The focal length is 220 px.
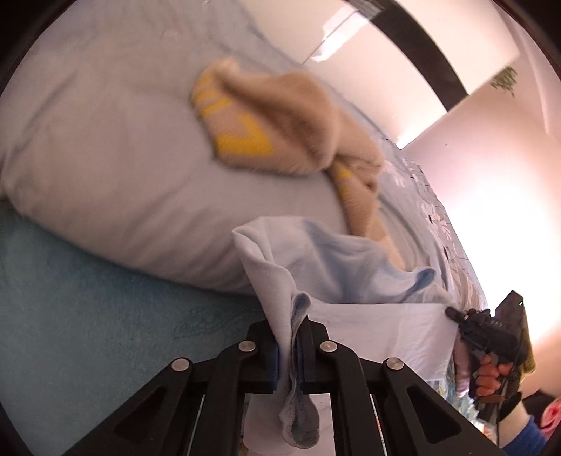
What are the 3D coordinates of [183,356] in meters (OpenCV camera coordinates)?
(-0.074, 0.081, 0.132)

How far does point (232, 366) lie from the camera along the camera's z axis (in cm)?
7.0

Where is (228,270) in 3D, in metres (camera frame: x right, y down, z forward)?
(-0.038, 0.017, 0.144)

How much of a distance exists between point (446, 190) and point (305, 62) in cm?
208.2

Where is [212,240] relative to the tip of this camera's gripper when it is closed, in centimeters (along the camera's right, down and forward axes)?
(-4.5, -3.8, 0.2)

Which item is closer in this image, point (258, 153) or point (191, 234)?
point (191, 234)

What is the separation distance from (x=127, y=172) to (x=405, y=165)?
1.089 meters

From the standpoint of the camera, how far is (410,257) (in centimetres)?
30.6

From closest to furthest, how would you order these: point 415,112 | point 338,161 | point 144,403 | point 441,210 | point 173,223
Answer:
point 144,403 → point 173,223 → point 338,161 → point 441,210 → point 415,112

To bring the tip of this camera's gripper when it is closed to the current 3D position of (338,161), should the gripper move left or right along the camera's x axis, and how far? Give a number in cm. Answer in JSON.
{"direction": "right", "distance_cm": 6.5}

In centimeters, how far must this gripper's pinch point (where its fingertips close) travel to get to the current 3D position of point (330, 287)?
5.5

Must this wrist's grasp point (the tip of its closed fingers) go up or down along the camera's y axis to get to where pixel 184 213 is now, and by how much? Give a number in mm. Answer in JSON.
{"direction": "up", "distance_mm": 55}

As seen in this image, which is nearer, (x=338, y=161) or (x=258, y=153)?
(x=258, y=153)

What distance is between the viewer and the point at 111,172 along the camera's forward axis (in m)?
0.095

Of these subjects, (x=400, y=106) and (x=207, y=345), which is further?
(x=400, y=106)

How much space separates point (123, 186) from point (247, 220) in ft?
0.290

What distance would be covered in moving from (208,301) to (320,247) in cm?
9.7

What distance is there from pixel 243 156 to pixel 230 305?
12.1cm

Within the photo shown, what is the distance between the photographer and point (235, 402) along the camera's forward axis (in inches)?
2.13

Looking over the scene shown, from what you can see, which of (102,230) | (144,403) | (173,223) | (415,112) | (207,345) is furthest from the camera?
(415,112)

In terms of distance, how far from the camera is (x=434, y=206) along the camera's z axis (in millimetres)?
862

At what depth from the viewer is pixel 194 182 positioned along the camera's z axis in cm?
13.4

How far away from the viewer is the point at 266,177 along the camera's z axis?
0.583 feet

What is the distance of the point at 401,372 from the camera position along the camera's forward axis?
63mm

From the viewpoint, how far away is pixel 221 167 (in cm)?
15.5

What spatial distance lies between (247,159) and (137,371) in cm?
18.4

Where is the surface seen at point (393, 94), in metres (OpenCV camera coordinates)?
(0.725, -1.006, 1.018)
